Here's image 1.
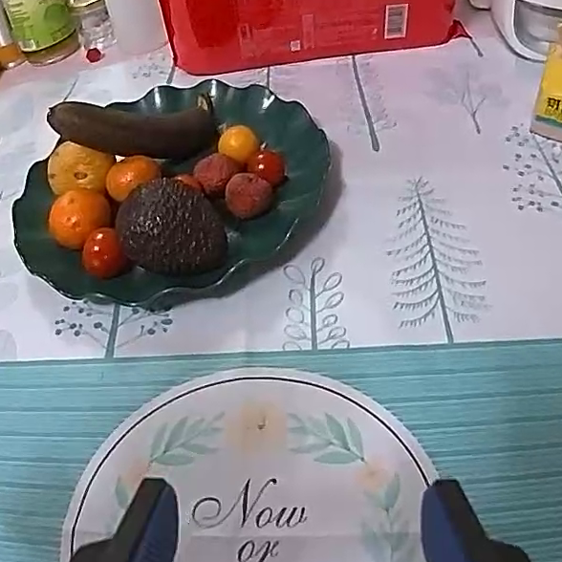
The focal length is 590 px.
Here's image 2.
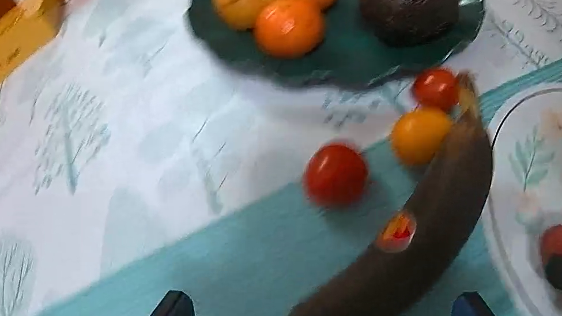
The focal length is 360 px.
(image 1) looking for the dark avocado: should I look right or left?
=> Left
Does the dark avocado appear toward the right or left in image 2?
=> Right
